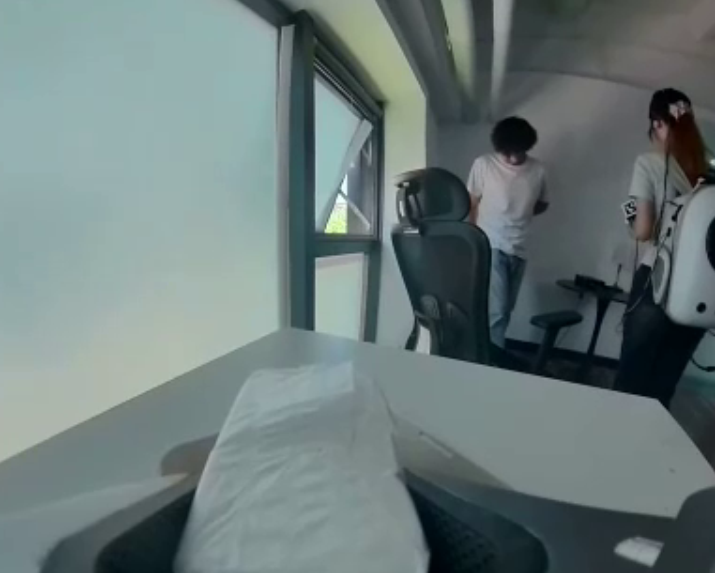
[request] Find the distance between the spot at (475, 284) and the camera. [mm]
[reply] I'd say 814 mm.
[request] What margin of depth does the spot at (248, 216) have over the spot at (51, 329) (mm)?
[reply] It's 531 mm deeper.
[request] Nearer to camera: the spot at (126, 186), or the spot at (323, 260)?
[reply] The nearer one is the spot at (126, 186).
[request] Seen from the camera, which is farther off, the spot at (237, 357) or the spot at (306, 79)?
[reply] Looks like the spot at (306, 79).
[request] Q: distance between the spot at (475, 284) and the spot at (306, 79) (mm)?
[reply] They're about 911 mm apart.
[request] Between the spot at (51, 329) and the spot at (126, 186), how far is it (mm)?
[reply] It comes to 331 mm.
